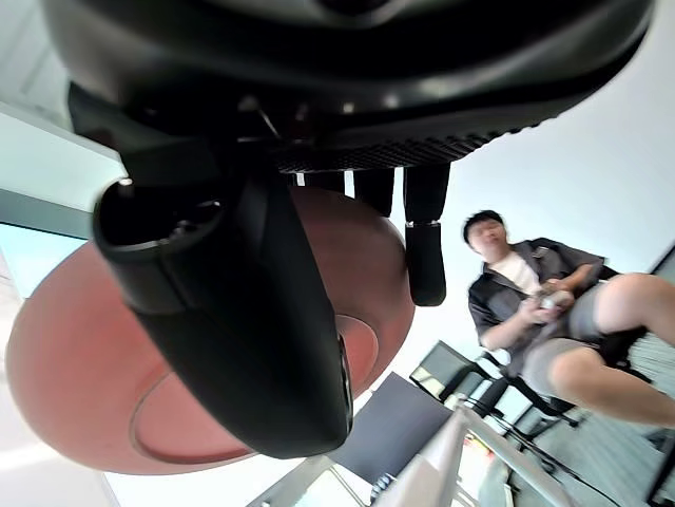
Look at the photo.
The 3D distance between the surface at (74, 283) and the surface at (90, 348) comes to 2 cm.
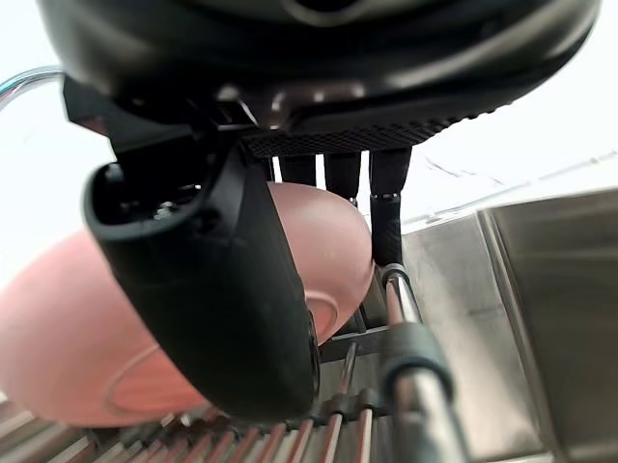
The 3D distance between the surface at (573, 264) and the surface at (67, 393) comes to 26 cm.
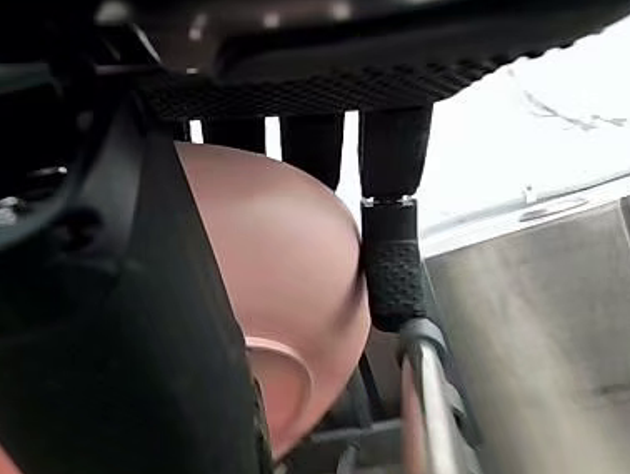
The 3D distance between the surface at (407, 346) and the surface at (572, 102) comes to 32 cm.
